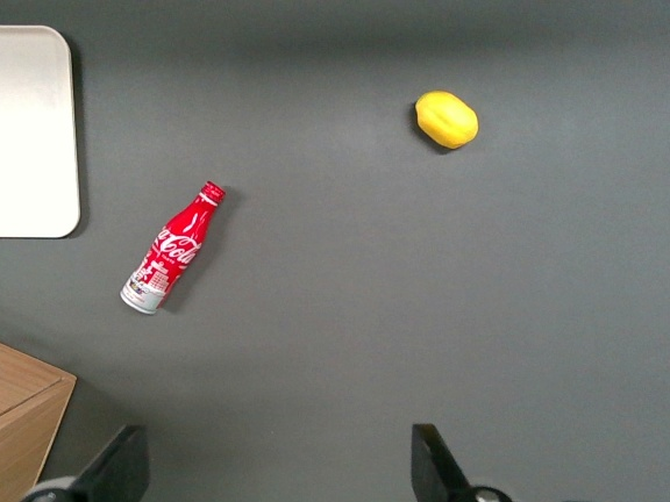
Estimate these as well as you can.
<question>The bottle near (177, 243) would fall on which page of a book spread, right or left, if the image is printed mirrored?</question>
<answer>right</answer>
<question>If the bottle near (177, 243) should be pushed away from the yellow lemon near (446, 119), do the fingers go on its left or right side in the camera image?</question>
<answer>right</answer>
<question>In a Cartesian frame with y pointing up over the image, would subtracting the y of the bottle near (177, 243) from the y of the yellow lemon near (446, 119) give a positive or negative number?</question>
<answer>positive</answer>
